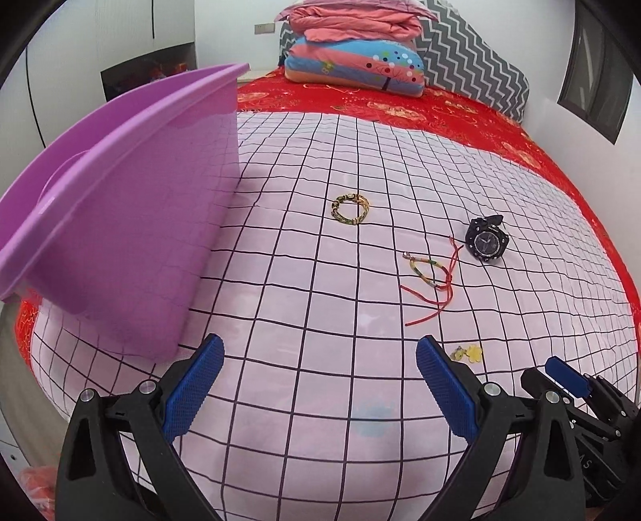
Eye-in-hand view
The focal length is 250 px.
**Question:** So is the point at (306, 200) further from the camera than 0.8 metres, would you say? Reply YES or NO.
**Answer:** NO

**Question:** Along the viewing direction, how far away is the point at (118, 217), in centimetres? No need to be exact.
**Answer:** 10 centimetres

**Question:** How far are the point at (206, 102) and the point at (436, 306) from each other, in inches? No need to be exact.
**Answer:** 12 inches

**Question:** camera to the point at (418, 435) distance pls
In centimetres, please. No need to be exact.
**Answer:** 16 centimetres

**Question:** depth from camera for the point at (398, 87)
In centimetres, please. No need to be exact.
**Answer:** 82 centimetres

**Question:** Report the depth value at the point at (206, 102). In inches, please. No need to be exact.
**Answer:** 6 inches

